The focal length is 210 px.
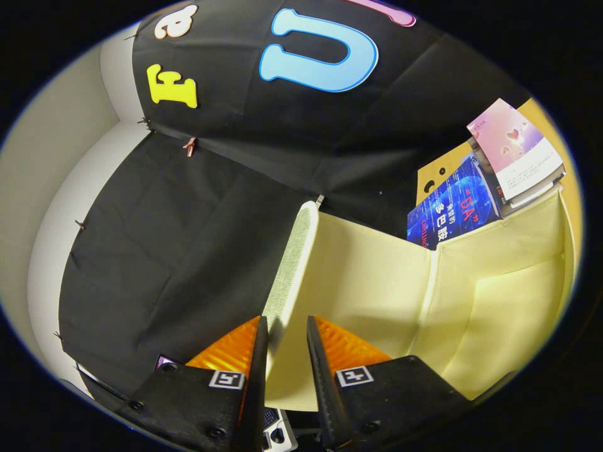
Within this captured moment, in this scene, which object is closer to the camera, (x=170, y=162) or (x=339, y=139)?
(x=339, y=139)

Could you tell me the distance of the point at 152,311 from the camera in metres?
0.589

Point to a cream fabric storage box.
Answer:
[482,314]

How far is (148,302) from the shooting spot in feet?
1.964

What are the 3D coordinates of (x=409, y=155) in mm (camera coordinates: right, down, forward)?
(384, -287, 616)

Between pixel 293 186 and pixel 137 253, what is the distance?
77.8 cm

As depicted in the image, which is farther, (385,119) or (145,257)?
(145,257)

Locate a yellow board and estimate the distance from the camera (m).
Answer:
[442, 170], 0.471 m

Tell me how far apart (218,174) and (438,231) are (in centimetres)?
90.8

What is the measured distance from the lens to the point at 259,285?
28.71 inches

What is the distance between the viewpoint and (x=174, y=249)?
717 mm

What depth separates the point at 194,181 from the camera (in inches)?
33.76

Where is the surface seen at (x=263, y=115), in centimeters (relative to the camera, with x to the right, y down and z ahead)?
(-13.2, -47.3, 65.1)

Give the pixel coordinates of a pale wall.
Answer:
[62, 188]

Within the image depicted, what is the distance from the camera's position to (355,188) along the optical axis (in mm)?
826

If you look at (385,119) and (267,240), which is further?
(267,240)

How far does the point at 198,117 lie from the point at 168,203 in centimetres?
48.6

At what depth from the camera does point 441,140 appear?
0.480 metres

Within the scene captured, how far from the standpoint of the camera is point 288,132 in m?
0.707

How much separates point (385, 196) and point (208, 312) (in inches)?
34.57
